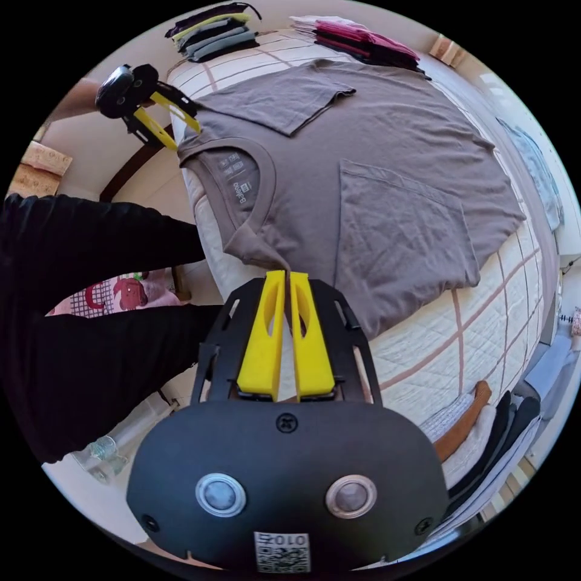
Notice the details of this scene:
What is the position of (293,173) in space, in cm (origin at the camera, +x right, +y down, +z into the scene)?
(0.3, -15.4, 18.0)

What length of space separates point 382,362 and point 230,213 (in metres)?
0.28

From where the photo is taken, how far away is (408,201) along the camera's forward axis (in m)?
0.17

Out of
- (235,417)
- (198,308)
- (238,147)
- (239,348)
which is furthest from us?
(198,308)

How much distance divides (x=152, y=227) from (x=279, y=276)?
1.197ft

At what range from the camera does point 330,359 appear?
7.0 centimetres

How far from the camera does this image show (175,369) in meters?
0.27

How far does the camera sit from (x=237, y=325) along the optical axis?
83mm

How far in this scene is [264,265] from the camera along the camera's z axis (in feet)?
0.64

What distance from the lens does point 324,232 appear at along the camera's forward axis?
187 mm

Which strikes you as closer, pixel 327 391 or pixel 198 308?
pixel 327 391

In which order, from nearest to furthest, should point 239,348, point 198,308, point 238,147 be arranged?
point 239,348
point 238,147
point 198,308

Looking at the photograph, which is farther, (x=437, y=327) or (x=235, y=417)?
(x=437, y=327)

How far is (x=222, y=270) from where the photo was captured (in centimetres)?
21.3

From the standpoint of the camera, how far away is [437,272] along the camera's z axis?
0.17m

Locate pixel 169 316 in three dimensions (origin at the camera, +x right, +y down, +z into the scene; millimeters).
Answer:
(-242, 40, 283)

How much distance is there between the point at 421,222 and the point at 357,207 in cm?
9.3

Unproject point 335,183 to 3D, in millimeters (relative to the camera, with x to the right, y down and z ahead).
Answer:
(55, -140, 180)

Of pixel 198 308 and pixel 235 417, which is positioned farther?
pixel 198 308

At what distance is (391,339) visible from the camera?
0.19 metres

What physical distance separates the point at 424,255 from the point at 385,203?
3.27 inches

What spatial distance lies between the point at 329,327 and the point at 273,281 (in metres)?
0.05

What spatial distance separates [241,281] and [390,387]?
0.828 feet
